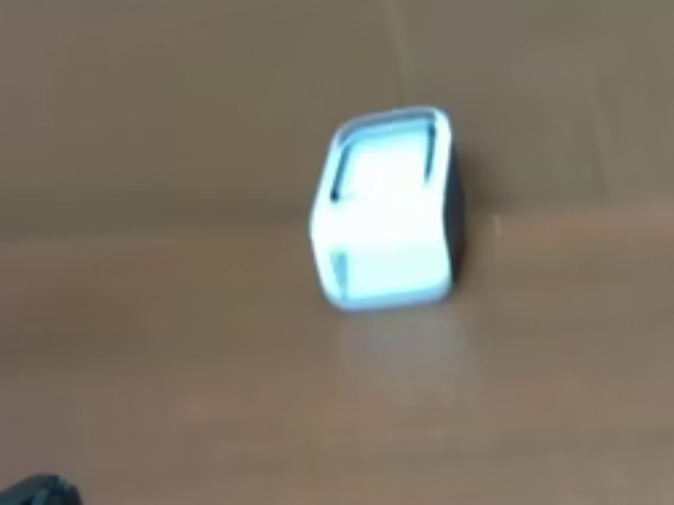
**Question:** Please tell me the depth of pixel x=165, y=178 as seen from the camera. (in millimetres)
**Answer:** 838 mm

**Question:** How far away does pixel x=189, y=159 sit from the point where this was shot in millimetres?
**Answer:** 813 mm

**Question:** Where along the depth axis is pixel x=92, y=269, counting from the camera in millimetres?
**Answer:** 805 mm

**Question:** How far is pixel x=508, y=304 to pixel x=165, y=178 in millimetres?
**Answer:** 411 mm

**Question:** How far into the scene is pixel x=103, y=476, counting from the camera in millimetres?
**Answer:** 504 mm

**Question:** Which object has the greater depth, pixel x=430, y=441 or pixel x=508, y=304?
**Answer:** Pixel x=508, y=304

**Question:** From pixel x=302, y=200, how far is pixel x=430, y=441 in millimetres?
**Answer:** 367 mm

